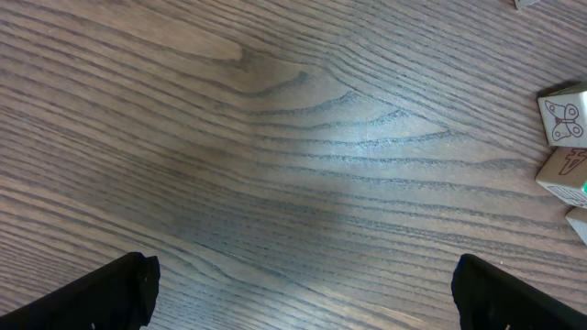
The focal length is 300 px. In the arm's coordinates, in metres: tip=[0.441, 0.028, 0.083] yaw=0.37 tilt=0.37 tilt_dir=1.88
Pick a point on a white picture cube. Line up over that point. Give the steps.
White picture cube: pixel (563, 105)
Where the gripper would land: (289, 208)
Error right in the image ≈ 0.150 m
Error up in the image ≈ 0.062 m
Image right, in the arm's axes = (cos(yaw), sin(yaw)) = (cos(0.37), sin(0.37)) = (0.932, 0.362)
Image up, in the arm's axes = (-sin(yaw), cos(yaw)) = (-0.362, 0.932)
Move = error right × image right + error up × image up = 0.150 × (0.932, 0.362) + 0.062 × (-0.362, 0.932) = (0.117, 0.112) m
Goal = tip + move = (0.441, 0.028) + (0.117, 0.112) = (0.558, 0.140) m
Length of the move = √(0.117² + 0.112²) = 0.162 m
Already lined up (within 0.02 m)? 0.162 ≥ 0.02, so no
